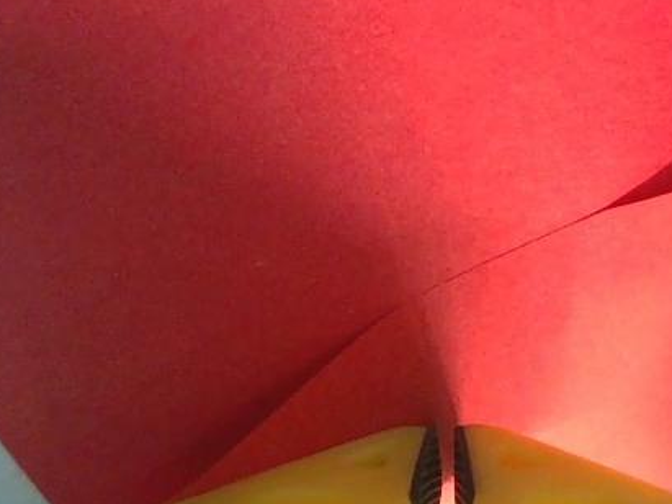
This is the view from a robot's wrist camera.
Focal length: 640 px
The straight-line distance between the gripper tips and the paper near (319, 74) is 5.7 centimetres.
